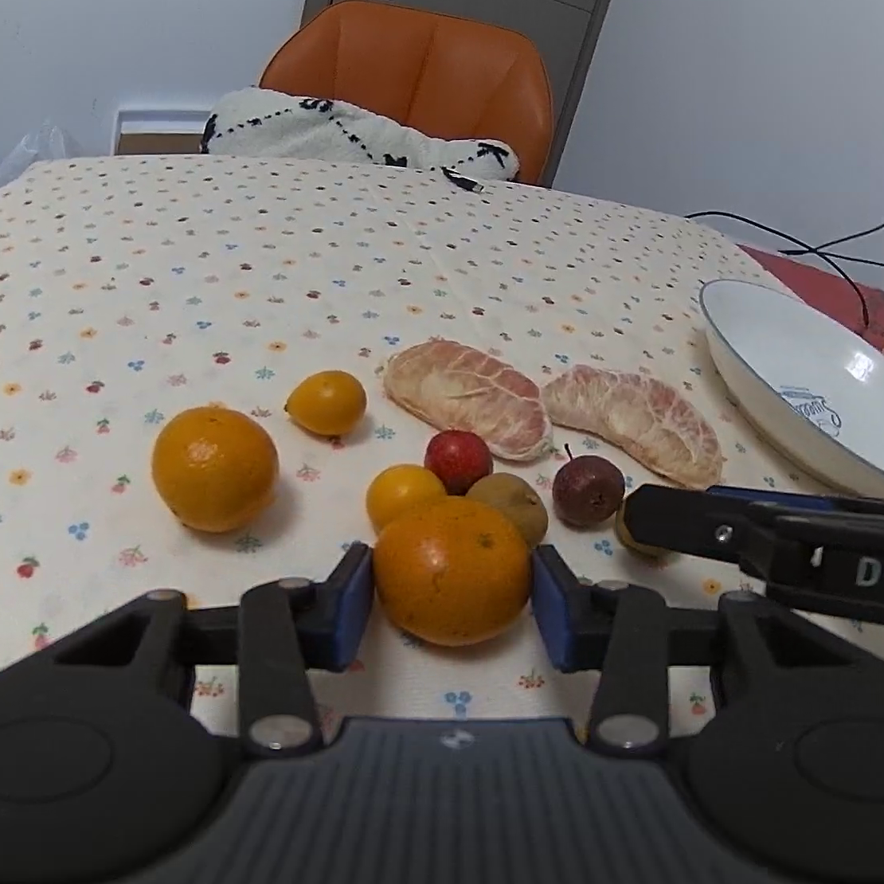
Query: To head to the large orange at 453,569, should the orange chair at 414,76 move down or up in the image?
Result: down
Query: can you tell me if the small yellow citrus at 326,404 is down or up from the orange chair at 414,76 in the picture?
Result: down
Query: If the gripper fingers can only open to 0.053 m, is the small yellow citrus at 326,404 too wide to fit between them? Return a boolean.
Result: false
